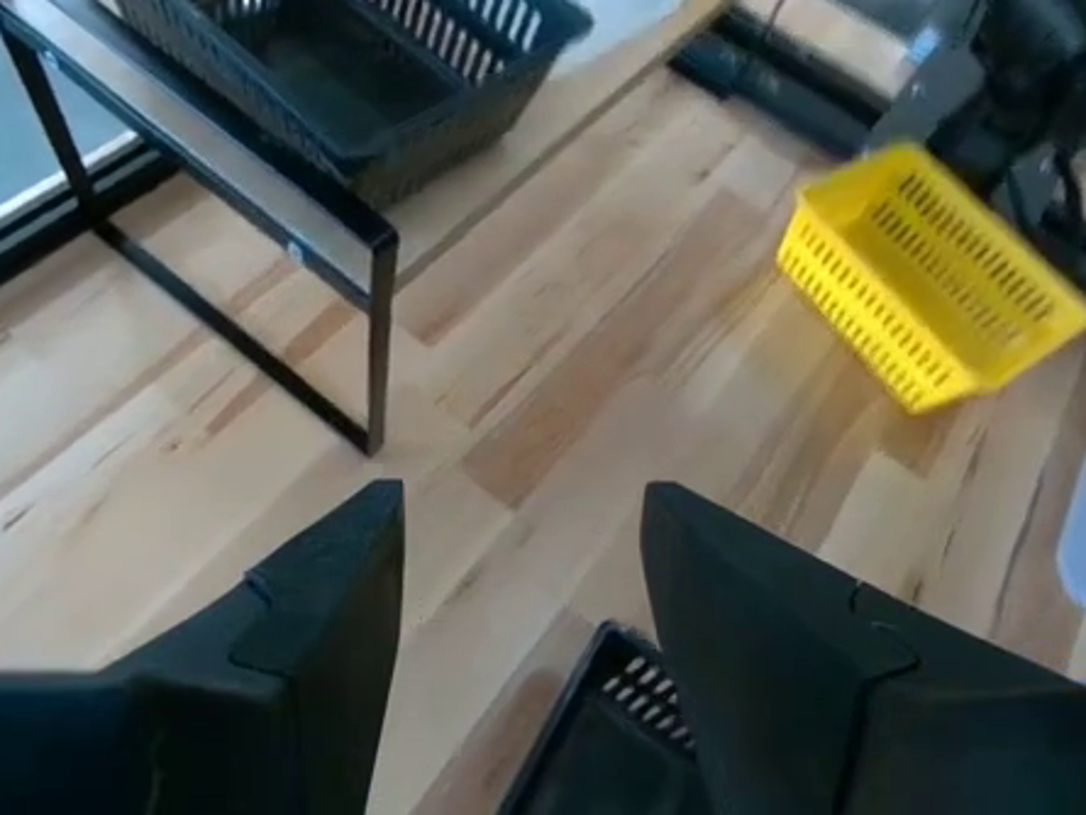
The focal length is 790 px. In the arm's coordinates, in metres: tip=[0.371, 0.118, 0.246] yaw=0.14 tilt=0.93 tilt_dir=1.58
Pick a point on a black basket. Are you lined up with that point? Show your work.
Black basket: pixel (381, 42)
Spot straight below the gripper: (387, 762)
Gap right in the picture ≈ -0.028 m
Gap up in the picture ≈ 0.244 m
Picture right, in the arm's axes = (cos(yaw), sin(yaw)) = (cos(0.14), sin(0.14)) = (0.990, 0.140)
Picture up, in the arm's axes = (-sin(yaw), cos(yaw)) = (-0.140, 0.990)
Move = gap right × picture right + gap up × picture up = -0.028 × (0.990, 0.140) + 0.244 × (-0.140, 0.990) = (-0.062, 0.238) m
Target = tip + move = (0.371, 0.118) + (-0.062, 0.238) = (0.309, 0.356) m
Length of the move = √((-0.062)² + 0.238²) = 0.246 m
Lined up (within 0.02 m)? 0.246 ≥ 0.02, so no
